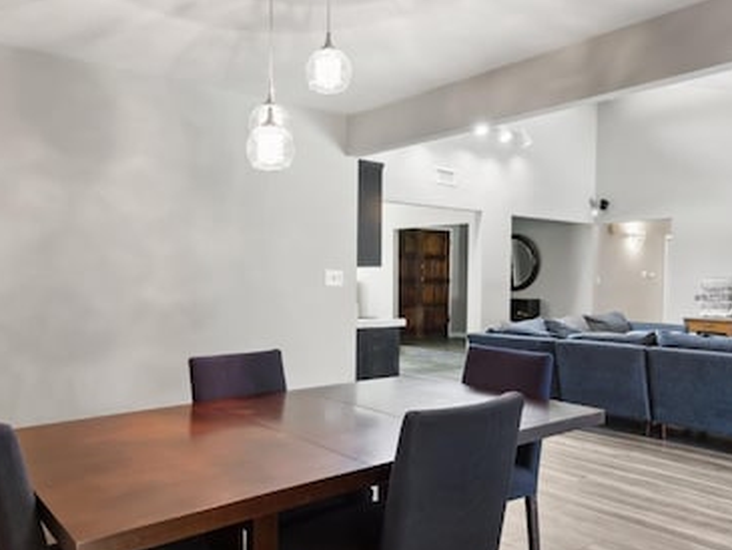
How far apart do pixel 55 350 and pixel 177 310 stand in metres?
0.73

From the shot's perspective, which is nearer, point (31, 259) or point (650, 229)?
point (31, 259)

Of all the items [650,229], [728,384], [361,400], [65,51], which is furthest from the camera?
[650,229]

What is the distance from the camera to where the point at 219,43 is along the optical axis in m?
3.01

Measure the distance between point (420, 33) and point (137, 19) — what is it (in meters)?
1.33

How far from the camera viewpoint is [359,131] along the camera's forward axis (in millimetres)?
4484

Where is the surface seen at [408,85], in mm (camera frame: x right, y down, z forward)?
(252, -1190, 3831)

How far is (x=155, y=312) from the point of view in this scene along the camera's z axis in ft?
11.8

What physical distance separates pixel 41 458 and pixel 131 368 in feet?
5.93

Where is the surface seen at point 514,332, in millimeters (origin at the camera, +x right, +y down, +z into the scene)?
(1344, 510, 5928)

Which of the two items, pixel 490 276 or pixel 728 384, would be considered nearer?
pixel 728 384

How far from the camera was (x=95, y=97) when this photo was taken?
329 centimetres

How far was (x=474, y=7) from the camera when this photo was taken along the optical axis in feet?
8.71

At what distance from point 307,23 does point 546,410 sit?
6.37 ft

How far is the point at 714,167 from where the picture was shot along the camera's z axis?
8.51m

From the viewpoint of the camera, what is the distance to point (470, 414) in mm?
1696

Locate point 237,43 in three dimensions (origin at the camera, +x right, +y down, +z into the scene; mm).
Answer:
(-657, -1180, 3023)

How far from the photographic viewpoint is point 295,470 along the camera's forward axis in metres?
1.72

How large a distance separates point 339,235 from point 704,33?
2590 mm

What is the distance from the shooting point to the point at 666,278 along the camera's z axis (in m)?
9.01

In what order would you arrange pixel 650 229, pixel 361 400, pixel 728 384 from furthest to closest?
1. pixel 650 229
2. pixel 728 384
3. pixel 361 400

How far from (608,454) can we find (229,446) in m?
3.41

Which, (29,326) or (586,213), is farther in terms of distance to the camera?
(586,213)
